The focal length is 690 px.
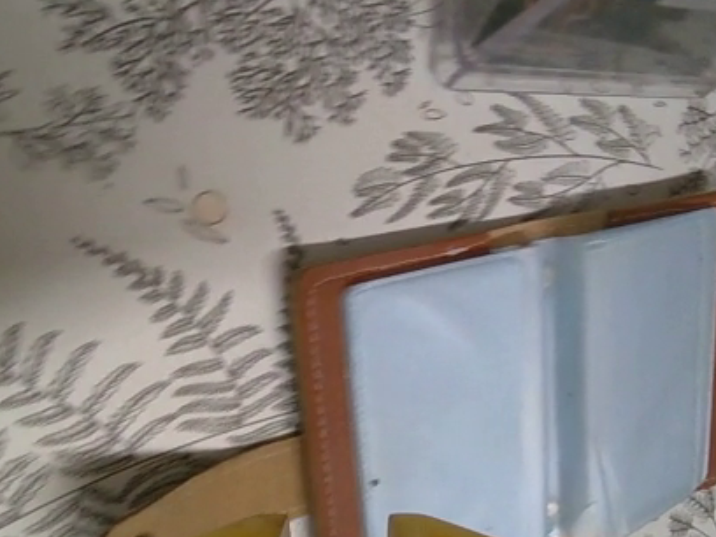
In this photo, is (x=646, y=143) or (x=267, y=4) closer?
(x=267, y=4)

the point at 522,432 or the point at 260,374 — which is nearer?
the point at 260,374

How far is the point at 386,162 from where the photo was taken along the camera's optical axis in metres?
0.167

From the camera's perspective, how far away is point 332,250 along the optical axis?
0.162 metres

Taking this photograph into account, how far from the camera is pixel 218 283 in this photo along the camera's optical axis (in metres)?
0.149

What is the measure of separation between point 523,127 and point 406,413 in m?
0.083

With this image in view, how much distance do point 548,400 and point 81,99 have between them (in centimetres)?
14.1

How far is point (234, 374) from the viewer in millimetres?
153

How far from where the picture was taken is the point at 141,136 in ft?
0.447

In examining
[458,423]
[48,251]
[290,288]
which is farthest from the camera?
[458,423]

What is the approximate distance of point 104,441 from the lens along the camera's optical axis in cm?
14.0

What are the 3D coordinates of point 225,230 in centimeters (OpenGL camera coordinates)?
(-2.9, 0.8, -14.8)

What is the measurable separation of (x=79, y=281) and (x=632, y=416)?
0.161 meters

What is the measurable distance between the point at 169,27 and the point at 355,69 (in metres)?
0.043

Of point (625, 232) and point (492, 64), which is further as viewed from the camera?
point (625, 232)

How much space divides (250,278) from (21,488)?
6.4 centimetres

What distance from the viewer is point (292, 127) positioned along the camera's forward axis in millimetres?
152

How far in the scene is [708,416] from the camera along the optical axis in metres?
0.228

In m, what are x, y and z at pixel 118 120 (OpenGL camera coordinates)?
(-0.047, 0.029, -0.133)

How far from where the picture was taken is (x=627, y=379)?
203 millimetres

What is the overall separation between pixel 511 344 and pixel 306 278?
0.203 feet

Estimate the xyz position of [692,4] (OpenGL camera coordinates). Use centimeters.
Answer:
(7.3, 5.8, -15.5)

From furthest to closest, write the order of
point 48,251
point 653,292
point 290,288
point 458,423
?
1. point 653,292
2. point 458,423
3. point 290,288
4. point 48,251
